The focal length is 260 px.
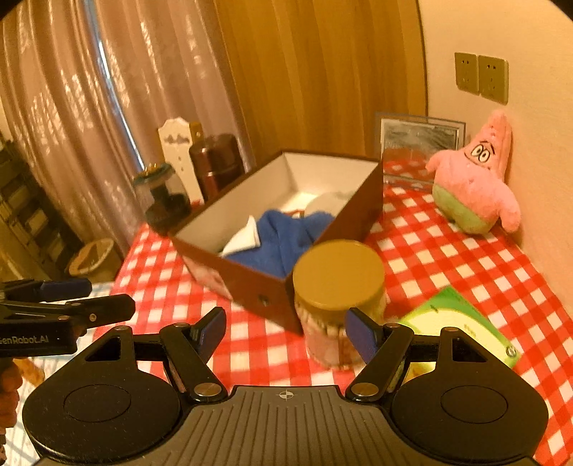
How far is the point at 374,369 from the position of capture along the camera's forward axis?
6.6 centimetres

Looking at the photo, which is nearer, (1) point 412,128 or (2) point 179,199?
(1) point 412,128

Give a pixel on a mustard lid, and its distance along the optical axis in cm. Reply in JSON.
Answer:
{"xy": [336, 276], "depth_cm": 25.3}

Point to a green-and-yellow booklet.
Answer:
[458,323]

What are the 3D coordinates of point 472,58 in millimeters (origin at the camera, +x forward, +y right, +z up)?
(340, 381, 388)

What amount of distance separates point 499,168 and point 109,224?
2.151 m

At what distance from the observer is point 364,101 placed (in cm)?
59.0

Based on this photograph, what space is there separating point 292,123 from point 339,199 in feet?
0.825

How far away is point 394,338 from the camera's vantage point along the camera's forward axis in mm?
83

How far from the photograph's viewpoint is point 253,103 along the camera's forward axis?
0.583 meters

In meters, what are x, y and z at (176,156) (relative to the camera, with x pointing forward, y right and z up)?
(1.057, -0.481, 0.401)

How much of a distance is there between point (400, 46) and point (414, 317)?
64.6 centimetres

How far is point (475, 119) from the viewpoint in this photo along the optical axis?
422mm

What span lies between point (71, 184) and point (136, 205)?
0.593 meters

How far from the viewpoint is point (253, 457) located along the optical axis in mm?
37

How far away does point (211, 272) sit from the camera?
1.282ft

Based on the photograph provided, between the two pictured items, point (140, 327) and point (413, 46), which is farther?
point (413, 46)

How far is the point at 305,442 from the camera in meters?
0.041

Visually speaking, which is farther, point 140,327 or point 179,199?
point 179,199
